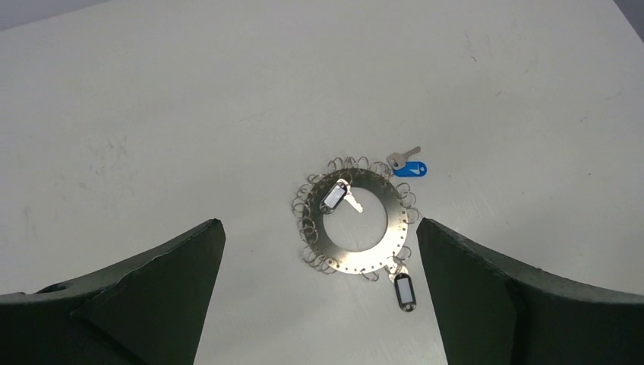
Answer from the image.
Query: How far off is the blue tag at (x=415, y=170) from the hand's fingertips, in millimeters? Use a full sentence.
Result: The straight-line distance between the gripper tips and the blue tag at (x=415, y=170) is 323 millimeters.
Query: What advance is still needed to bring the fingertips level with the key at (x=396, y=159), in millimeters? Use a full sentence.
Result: Along the tool axis, the key at (x=396, y=159) sits beyond the tool tip by 233 millimeters.
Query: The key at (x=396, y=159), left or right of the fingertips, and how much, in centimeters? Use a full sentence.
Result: For the fingers to line up with the key at (x=396, y=159), the hand should shift 9.6 centimeters to the right.
